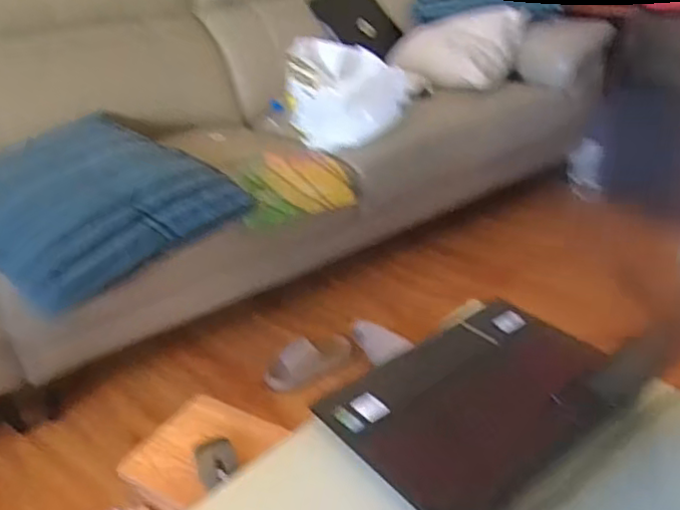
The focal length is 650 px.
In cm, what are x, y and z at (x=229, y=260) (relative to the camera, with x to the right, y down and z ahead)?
(-26.7, 1.3, 157.4)

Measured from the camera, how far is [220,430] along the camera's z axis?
3.466 feet

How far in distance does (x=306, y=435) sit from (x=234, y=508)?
114mm

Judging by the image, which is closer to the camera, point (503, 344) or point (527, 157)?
point (503, 344)

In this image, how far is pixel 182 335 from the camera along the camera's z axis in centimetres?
152.6

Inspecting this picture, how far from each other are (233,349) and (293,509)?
1000 millimetres

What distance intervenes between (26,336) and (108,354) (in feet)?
0.569

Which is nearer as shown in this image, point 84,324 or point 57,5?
point 84,324

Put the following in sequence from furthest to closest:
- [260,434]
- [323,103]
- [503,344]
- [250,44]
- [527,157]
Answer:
1. [527,157]
2. [250,44]
3. [323,103]
4. [260,434]
5. [503,344]

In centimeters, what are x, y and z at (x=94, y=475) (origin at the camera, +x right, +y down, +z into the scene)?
(-51.6, 46.3, 137.7)

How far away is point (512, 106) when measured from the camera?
1.914 metres

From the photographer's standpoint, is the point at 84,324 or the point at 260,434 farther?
the point at 84,324

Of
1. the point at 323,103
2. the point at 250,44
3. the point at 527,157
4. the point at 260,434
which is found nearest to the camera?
the point at 260,434

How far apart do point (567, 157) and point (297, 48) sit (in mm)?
1050

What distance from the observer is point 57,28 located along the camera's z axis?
5.726 feet

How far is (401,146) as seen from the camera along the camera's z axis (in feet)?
5.561

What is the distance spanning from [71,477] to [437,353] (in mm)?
893

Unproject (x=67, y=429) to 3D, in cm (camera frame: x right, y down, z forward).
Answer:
(-57.5, 36.8, 138.2)

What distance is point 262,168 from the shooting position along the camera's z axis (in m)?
1.524

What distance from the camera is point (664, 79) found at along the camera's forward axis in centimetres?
204.7

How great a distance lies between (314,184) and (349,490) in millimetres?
985

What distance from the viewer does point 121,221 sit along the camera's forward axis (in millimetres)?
1202

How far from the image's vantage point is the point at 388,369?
0.881 metres
